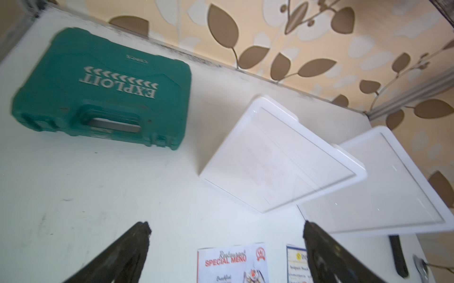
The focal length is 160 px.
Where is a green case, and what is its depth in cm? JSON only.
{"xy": [103, 89], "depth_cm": 27.5}
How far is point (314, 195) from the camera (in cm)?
24.6
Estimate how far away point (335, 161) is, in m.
0.198
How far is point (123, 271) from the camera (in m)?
0.077
